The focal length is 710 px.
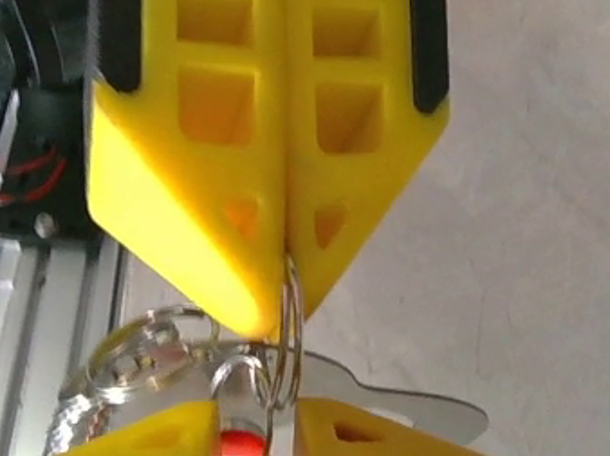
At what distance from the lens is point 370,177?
0.319 feet

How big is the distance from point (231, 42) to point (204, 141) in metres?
0.015

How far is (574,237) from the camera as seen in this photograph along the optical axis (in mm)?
522

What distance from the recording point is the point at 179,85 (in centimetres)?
9.1

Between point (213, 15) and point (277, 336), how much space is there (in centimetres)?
4.5

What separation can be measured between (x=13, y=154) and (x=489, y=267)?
329mm

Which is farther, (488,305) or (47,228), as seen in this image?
(488,305)

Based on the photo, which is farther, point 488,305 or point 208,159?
point 488,305

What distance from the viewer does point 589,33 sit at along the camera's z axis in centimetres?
65.4

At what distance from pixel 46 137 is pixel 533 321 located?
0.338 meters

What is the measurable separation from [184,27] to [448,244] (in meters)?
0.420

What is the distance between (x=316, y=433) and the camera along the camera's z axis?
0.082m

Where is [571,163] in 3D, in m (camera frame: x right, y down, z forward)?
(0.204, -0.051, 0.561)

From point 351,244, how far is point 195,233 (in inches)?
0.83

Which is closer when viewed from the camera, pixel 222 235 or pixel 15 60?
pixel 222 235

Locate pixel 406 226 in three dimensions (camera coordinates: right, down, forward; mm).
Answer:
(69, -2, 500)

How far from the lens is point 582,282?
50.2cm

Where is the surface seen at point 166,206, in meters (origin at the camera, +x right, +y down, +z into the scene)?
(-0.018, -0.003, 0.092)

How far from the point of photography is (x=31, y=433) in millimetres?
378

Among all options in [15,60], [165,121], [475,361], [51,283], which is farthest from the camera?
[475,361]

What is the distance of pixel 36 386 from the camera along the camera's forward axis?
15.39 inches

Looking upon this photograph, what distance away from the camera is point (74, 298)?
16.64 inches

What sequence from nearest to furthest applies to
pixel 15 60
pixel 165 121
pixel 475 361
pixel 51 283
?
pixel 165 121 → pixel 15 60 → pixel 51 283 → pixel 475 361
